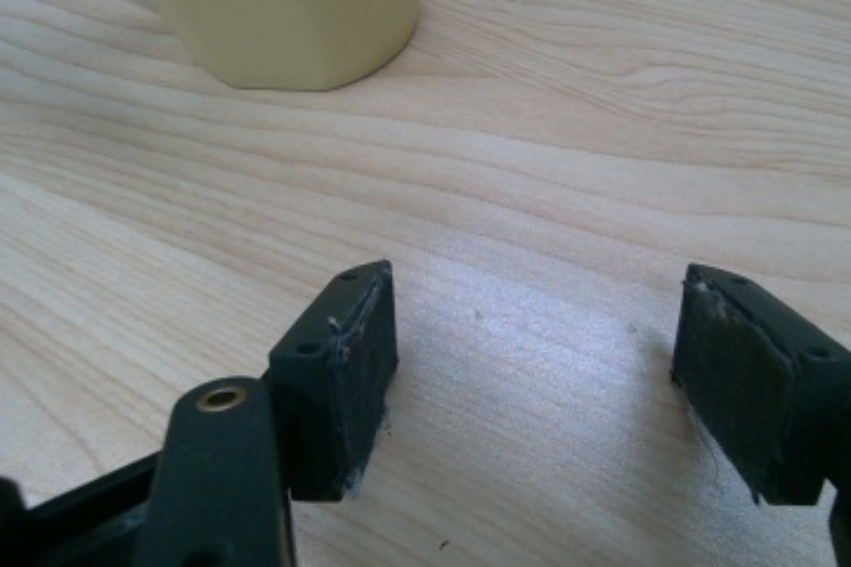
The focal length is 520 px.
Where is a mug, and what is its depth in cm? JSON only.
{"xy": [273, 43], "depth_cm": 13.1}
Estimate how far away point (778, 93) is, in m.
0.147
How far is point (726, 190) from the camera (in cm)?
13.0
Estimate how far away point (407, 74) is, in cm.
15.1
